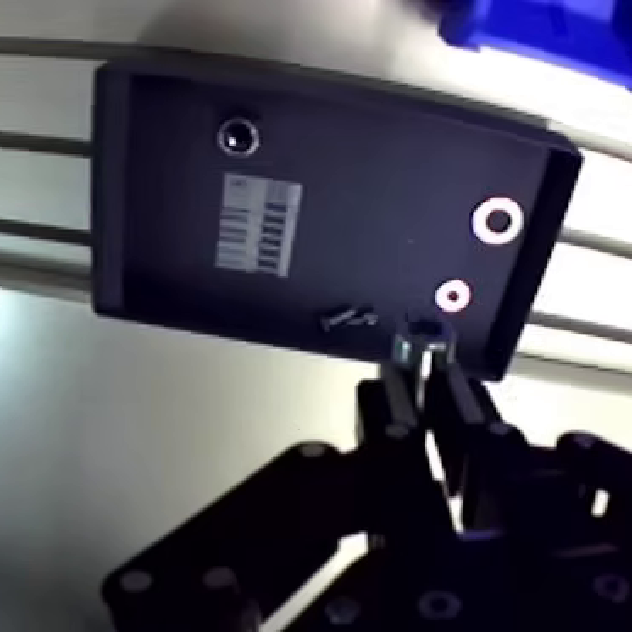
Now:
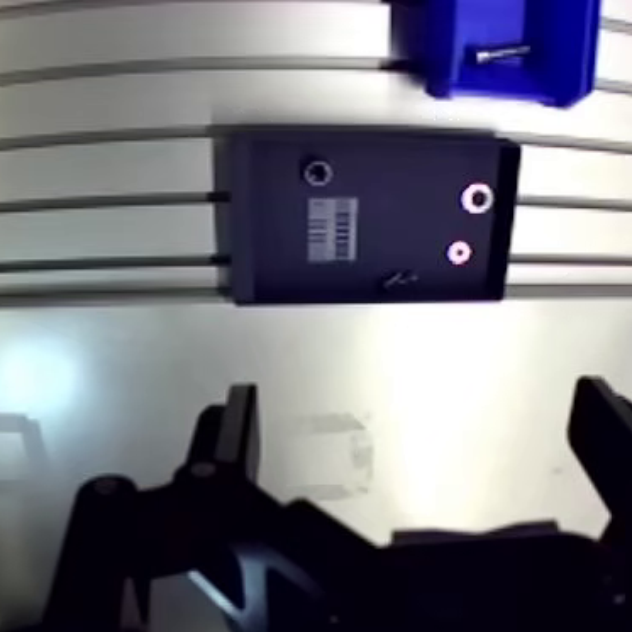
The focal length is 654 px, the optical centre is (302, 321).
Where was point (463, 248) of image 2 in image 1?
[460, 290]
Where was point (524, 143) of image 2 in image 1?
[590, 149]
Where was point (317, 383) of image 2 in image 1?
[216, 432]
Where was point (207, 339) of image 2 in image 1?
[69, 346]
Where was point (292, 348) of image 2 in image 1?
[183, 380]
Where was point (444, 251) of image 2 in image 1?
[432, 290]
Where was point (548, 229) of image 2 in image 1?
[596, 286]
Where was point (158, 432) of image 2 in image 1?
[12, 443]
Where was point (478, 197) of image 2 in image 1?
[499, 219]
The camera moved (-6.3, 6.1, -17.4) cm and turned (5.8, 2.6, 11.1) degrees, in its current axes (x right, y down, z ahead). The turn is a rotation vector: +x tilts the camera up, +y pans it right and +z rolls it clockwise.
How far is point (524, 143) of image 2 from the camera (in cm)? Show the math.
In image 1: (590, 149)
Lens distortion: too large to triangulate
Depth by eye ≈ 47.4 cm
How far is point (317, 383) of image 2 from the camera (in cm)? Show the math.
In image 1: (216, 432)
Lens distortion: small
Corrected for the turn = (216, 432) rotated by (-5.8, -2.6, -11.1) degrees = (214, 520)
Shift in y = 520 − 383 = 137 px
Pixels from centre = 520 − 321 = 199 px
Depth = (focal length × move down − pixels from centre × move ahead) ÷ shift = (654 × 6.1 − 199 × (-17.4)) ÷ 137 = (3989.4 − (-3462.6)) ÷ 137 = 7452 ÷ 137 = 54.4 cm
